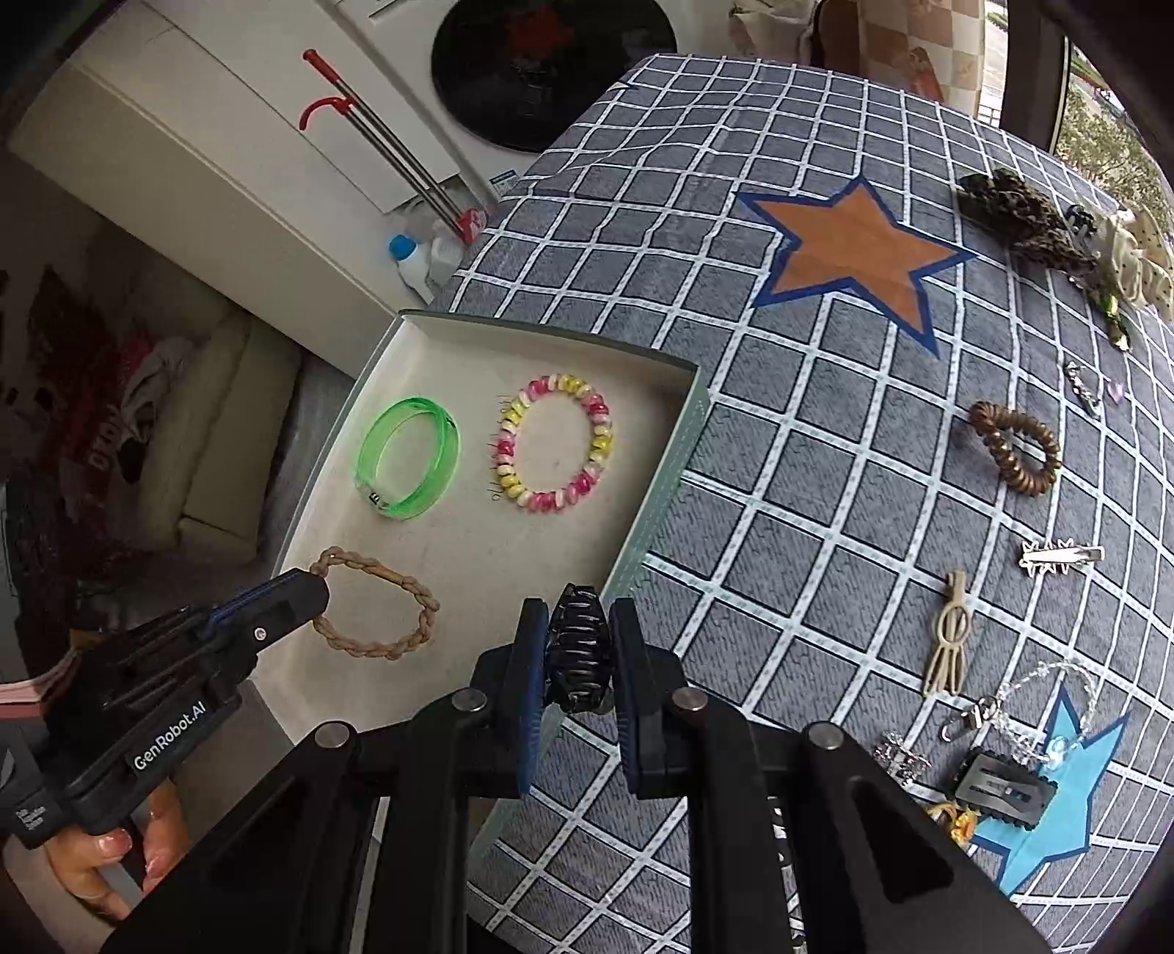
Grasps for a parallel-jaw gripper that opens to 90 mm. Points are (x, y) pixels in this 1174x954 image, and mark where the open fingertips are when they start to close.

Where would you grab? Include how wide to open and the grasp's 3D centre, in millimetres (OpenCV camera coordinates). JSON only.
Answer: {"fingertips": [[376, 515], [453, 402]], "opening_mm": 85, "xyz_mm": [-99, -25, 264]}

